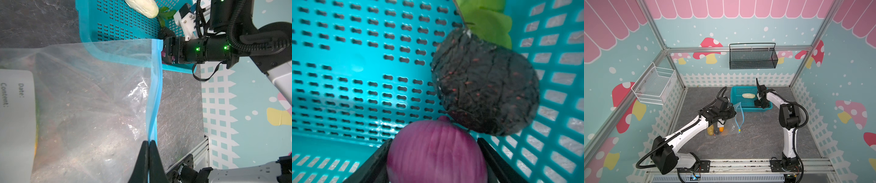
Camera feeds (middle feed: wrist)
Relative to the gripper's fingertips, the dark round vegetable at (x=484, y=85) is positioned 27 mm right, 64 mm up and 14 mm back.
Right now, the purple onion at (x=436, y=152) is 37 mm from the gripper tips.
